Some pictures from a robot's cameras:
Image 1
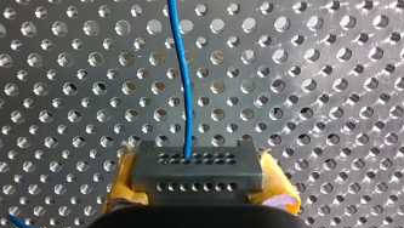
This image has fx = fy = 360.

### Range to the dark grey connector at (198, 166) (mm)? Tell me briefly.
I'd say 127 mm.

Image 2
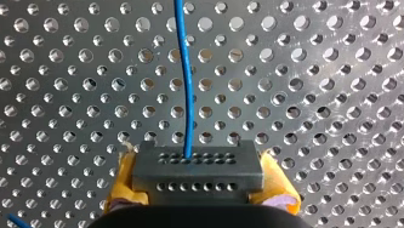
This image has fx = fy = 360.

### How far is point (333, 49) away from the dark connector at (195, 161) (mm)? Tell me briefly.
Estimated: 158 mm.

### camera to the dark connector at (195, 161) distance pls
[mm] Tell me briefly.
Somewhere near 123 mm.

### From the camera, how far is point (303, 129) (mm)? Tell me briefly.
259 mm.

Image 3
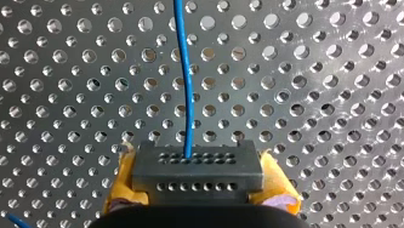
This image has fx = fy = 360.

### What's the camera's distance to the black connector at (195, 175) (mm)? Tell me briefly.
Depth: 114 mm.

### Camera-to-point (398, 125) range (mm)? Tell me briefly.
257 mm.

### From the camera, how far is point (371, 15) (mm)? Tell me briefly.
Looks like 229 mm.

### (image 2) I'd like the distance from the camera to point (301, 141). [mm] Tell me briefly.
Depth: 262 mm.

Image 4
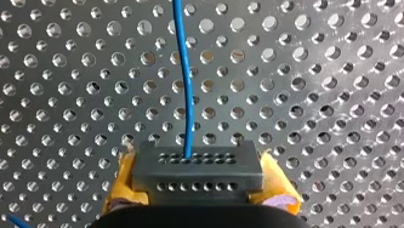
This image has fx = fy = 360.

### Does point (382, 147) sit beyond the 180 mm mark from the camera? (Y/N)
Y

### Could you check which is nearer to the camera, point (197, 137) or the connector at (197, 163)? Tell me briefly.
That would be the connector at (197, 163).

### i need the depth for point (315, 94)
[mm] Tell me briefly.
Roughly 252 mm.

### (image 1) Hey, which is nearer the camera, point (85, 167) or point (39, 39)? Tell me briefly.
Point (39, 39).

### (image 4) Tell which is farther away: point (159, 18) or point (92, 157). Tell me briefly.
Point (92, 157), I'd say.

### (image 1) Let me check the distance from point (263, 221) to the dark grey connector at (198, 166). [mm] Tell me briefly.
Estimated: 44 mm.

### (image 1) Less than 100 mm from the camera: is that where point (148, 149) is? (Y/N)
N

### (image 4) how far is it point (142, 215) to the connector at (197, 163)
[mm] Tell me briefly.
Roughly 39 mm.

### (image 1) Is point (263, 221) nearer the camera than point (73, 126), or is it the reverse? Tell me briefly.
Point (263, 221) is closer.

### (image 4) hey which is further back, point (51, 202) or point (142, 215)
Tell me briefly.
The farther one is point (51, 202).

